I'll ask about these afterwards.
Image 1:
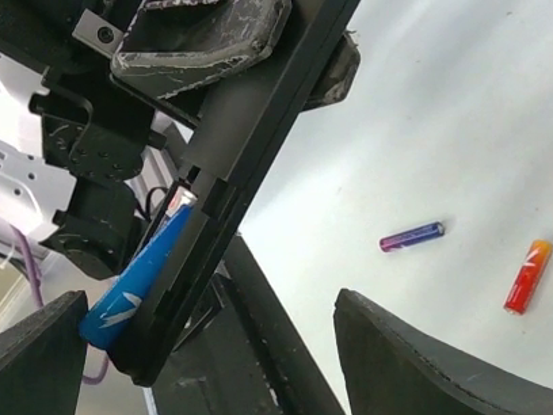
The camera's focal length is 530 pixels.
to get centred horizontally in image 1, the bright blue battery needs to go right.
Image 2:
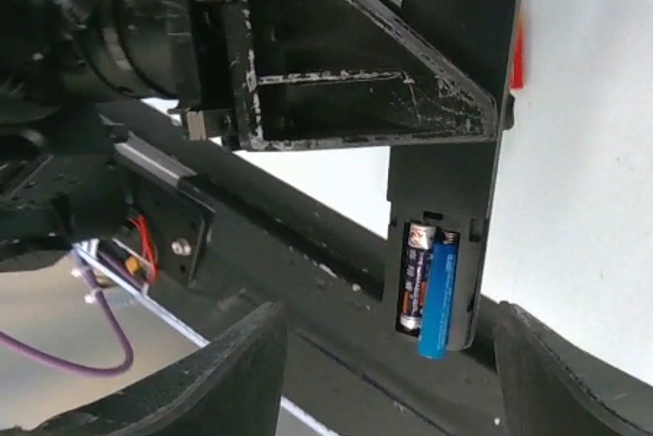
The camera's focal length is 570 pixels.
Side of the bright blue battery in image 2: right.
